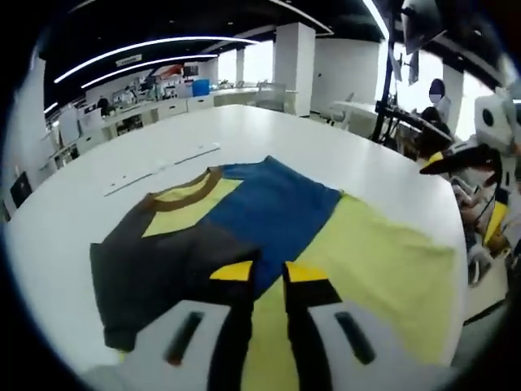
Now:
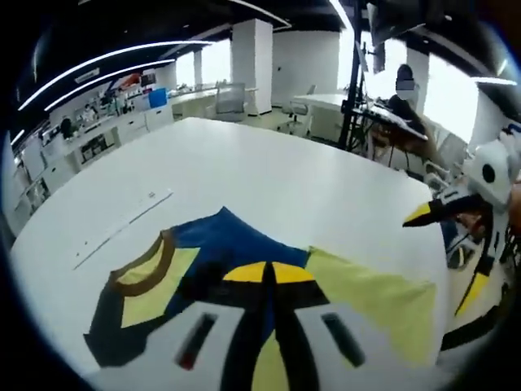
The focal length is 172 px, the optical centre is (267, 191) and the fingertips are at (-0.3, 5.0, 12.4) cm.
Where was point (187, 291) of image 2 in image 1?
[223, 210]
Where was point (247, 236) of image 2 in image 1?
[290, 176]
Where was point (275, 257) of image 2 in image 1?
[312, 194]
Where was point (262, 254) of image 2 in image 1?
[301, 190]
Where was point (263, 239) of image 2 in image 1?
[305, 179]
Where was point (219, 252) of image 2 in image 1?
[260, 184]
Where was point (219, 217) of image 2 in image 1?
[263, 162]
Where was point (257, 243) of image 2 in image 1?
[299, 181]
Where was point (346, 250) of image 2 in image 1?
[372, 202]
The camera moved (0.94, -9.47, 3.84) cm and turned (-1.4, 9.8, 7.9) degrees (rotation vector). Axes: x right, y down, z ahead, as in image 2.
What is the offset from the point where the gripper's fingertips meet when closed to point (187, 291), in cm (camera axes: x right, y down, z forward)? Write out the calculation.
Same point in image 1: (223, 210)
Lens distortion: too large to triangulate
Estimated depth ≈ 16.6 cm
Right of the camera ≈ -9.6 cm
Down from the camera ≈ 12.2 cm
Offset = (right, down, depth) − fingertips = (-9.6, 12.2, 16.6) − (-0.3, 5.0, 12.4) = (-9.3, 7.2, 4.2) cm
Would the fingertips close on that exact spot? no
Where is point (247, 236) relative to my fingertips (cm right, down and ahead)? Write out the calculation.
Same point in image 1: (290, 176)
Lens distortion: small
With the camera's turn undone = (290, 176) rotated by (1.4, -9.8, -7.9) degrees = (258, 171)
Parallax in y = 171 − 236 = -65 px
Pixels from centre = 171 − 191 = -20 px
Depth = (focal length × move down − pixels from centre × move ahead) / parallax = (172 × (-9.47) − (-20) × 3.84) / (-65) = (-1628.84 − (-76.8)) / (-65) = -1552.04 / (-65) = 23.9 cm
Right of the camera ≈ -2.8 cm
Down from the camera ≈ 6.5 cm
Offset = (right, down, depth) − fingertips = (-2.8, 6.5, 23.9) − (-0.3, 5.0, 12.4) = (-2.5, 1.5, 11.5) cm
Would the fingertips close on that exact spot? no
